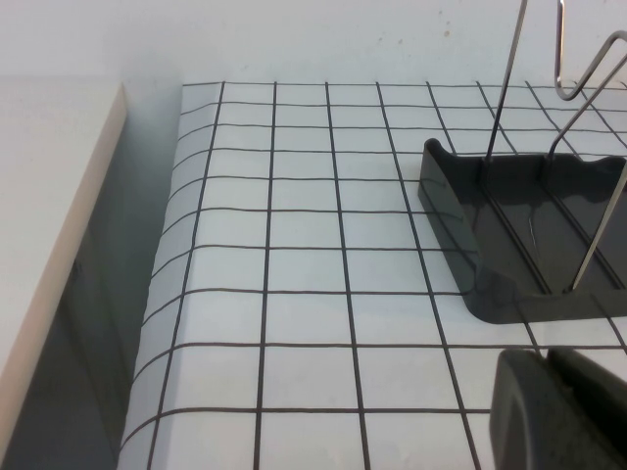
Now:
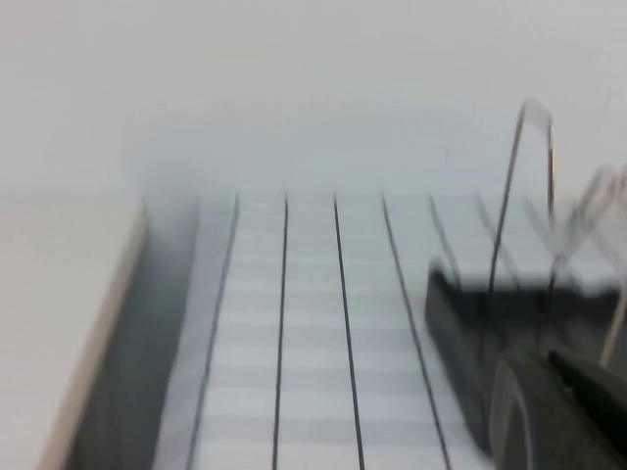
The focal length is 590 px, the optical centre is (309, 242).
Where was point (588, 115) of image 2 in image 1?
out of view
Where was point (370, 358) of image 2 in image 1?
[361, 233]
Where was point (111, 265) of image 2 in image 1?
[90, 149]
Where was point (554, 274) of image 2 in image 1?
[553, 148]
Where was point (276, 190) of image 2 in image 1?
[263, 70]
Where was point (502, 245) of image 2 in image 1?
[502, 124]
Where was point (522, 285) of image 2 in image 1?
[520, 158]
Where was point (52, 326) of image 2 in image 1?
[31, 208]
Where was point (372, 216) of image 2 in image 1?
[365, 96]
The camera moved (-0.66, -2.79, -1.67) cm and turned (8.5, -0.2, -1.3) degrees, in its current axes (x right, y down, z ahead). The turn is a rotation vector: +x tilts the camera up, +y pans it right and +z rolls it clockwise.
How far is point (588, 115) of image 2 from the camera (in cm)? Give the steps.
Match in image 1: out of view, so can't triangulate
Depth by eye ≈ 60.1 cm
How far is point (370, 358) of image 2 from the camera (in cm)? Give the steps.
Match in image 1: (361, 233)
Lens distortion: small
With the camera's turn undone = (361, 233) rotated by (-8.5, 0.2, 1.3) degrees = (363, 322)
Disparity in y = 322 − 358 = -36 px
Pixels from centre = 322 − 242 = 80 px
Depth = (focal length × move down − pixels from centre × move ahead) ÷ disparity = (590 × (-2.79) − 80 × (-1.67)) ÷ (-36) = (-1646.1 − (-133.6)) ÷ (-36) = -1512.5 ÷ (-36) = 42.0 cm
